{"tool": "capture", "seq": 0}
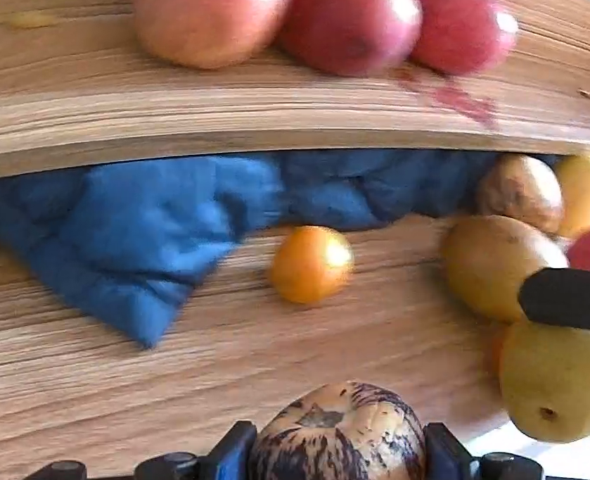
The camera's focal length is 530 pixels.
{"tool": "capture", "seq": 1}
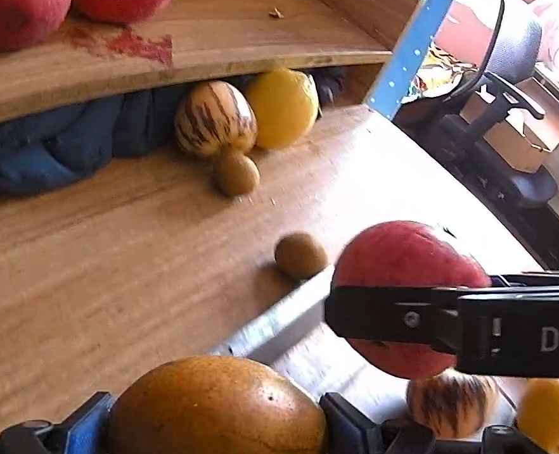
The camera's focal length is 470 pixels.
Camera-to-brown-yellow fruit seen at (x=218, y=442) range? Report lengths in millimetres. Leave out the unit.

102

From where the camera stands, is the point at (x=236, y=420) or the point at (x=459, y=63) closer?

point at (x=236, y=420)

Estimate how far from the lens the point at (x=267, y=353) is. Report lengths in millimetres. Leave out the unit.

209

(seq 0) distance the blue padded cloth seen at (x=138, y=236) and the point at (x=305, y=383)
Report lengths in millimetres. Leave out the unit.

89

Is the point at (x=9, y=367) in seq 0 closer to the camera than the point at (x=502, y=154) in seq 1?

yes

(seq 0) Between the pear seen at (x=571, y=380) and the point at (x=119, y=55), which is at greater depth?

point at (x=119, y=55)

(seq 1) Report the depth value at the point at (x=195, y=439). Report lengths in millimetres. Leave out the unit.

102

